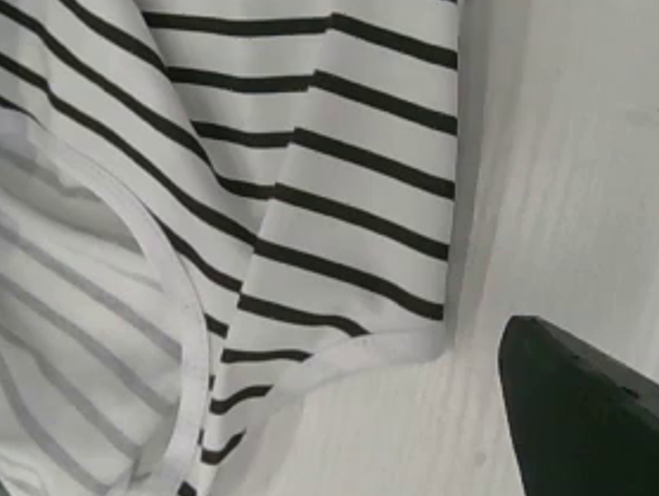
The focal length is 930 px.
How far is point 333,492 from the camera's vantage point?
0.320 metres

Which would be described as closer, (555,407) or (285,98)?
(555,407)

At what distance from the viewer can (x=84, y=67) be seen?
1.051 ft

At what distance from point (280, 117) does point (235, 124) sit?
0.056ft

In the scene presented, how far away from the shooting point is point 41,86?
341mm

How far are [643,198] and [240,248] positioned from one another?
0.414 ft

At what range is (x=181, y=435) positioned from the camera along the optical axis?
0.325m

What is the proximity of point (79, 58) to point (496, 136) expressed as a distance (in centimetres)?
14.6

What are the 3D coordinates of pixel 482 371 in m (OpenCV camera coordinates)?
(0.047, 0.039, 0.301)

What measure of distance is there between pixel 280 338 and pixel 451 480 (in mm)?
71

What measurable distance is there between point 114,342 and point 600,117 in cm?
19.0

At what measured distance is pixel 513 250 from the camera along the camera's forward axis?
29.6cm

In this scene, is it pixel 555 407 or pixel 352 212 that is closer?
pixel 555 407

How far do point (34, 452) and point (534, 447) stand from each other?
0.778 feet

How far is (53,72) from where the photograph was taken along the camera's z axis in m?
0.332

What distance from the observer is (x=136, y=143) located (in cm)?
31.9

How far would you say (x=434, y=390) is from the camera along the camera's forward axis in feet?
1.006

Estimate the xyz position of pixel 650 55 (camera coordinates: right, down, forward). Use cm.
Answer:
(9.4, -5.7, 28.0)

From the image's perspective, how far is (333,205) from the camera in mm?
294

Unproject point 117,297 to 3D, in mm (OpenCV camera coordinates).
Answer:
(-81, 19, 350)

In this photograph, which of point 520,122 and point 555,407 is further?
point 520,122
